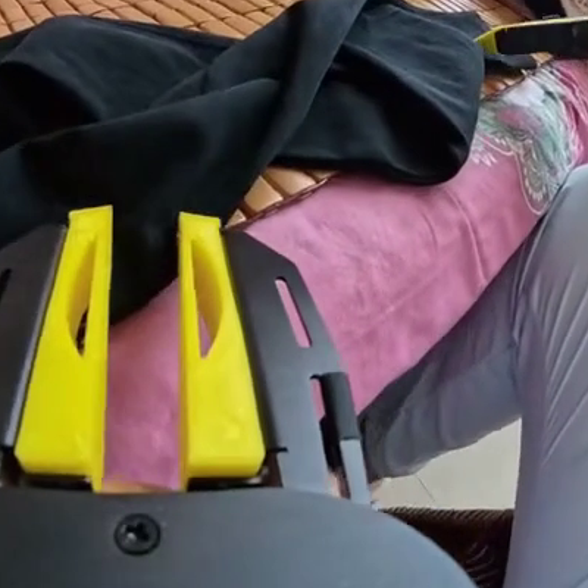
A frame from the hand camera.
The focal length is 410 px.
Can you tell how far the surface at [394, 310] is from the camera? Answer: 0.280 m.
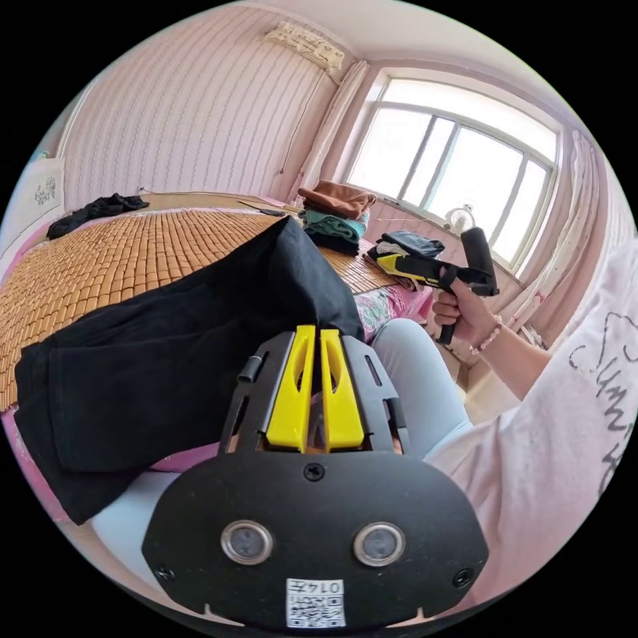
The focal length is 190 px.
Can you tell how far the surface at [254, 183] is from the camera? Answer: 2.084 m.
